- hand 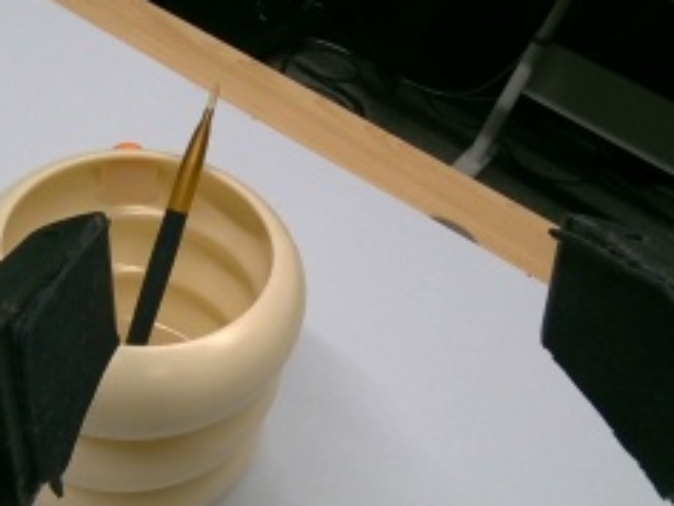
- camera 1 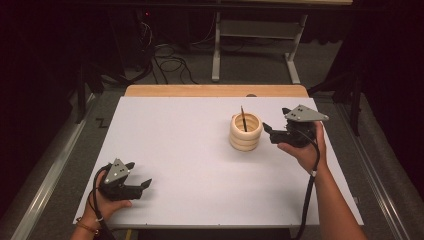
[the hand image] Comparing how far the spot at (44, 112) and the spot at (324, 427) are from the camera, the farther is the spot at (44, 112).
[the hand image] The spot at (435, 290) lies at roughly 34.5 cm from the camera.
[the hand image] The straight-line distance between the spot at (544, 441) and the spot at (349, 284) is 11.6 cm.
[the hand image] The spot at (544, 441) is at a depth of 29.6 cm.
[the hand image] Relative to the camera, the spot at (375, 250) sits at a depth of 35.4 cm.
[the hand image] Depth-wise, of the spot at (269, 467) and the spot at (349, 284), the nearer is the spot at (269, 467).
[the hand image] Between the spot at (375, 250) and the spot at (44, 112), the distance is 21.5 cm.
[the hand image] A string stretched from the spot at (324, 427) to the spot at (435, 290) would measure 11.2 cm.
